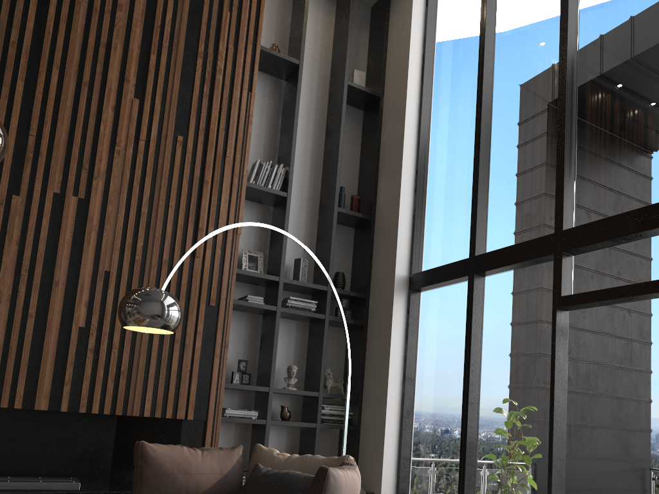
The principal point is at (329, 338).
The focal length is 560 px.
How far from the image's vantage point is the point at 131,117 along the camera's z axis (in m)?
4.50

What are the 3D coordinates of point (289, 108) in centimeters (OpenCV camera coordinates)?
(-39, -228, 556)

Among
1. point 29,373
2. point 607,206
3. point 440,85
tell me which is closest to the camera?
point 607,206

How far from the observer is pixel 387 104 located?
5881 millimetres

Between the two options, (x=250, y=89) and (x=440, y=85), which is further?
(x=440, y=85)

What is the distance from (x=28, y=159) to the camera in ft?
13.6

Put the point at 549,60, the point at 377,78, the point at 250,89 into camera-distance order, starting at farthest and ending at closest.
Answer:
1. the point at 377,78
2. the point at 250,89
3. the point at 549,60

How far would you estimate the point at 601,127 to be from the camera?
3.84 m

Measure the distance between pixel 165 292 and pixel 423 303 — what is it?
3019 mm

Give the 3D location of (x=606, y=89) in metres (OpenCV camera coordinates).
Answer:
(1.89, -1.71, 3.85)

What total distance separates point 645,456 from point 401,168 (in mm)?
5548

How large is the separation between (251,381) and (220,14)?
10.8 feet

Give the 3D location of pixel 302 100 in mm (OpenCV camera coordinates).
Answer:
(-285, -2480, 5866)

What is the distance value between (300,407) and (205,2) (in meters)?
3.75

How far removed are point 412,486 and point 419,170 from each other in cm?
302

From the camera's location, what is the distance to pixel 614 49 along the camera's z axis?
12.6ft

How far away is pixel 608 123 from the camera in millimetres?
3799

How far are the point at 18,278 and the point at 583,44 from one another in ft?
14.5

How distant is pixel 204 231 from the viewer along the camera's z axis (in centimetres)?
473

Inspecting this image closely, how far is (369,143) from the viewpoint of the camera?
603 centimetres

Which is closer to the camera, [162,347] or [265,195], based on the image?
[162,347]

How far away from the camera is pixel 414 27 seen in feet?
18.6

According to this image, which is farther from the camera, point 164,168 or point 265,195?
point 265,195
